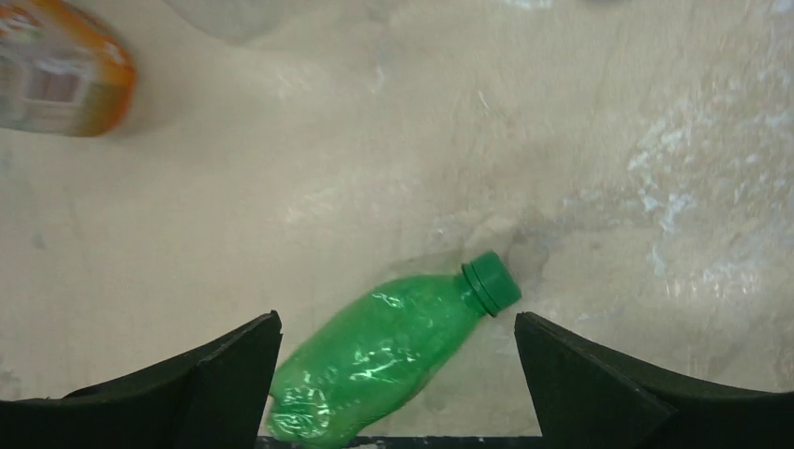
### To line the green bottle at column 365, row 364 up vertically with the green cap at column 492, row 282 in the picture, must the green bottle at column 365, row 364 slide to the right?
yes

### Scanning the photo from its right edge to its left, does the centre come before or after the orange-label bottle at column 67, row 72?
before

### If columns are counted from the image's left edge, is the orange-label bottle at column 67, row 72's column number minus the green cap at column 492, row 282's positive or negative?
negative

